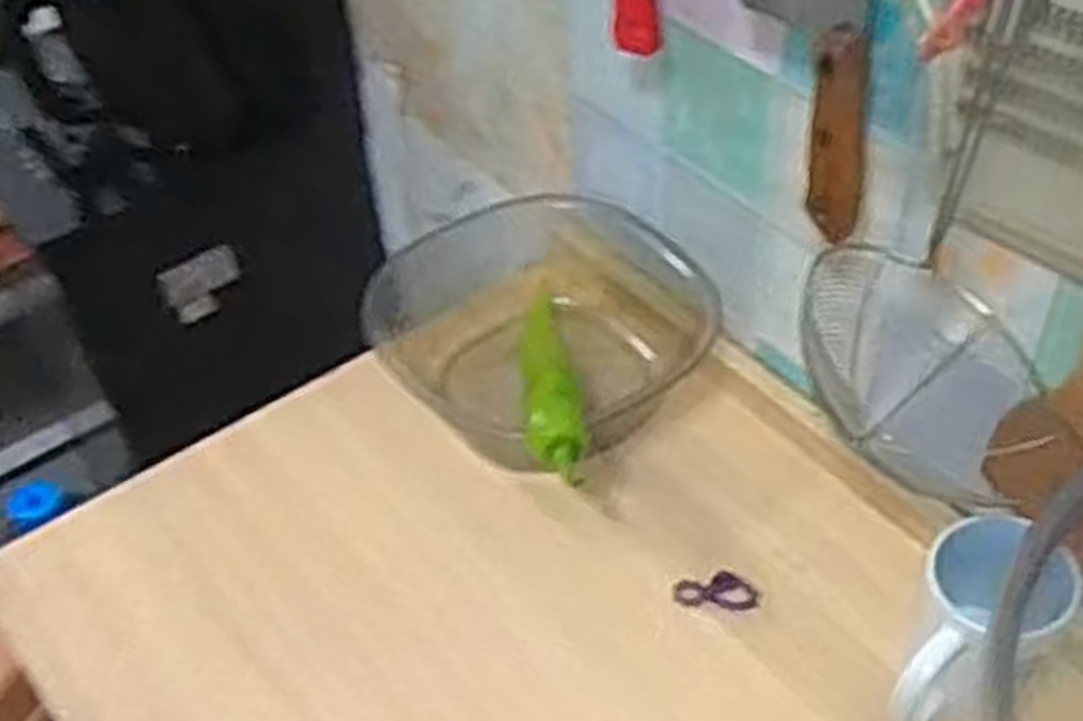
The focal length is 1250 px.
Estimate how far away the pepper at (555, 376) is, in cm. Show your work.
Endpoints: (541, 297), (565, 482)
Real size ≈ 12.3 cm
Size in pixels = √((565 − 541)² + (482 − 297)²) = 187 px
Depth = focal length × real size ÷ size in pixels = 1250 × 12.3 ÷ 187 = 82.2 cm
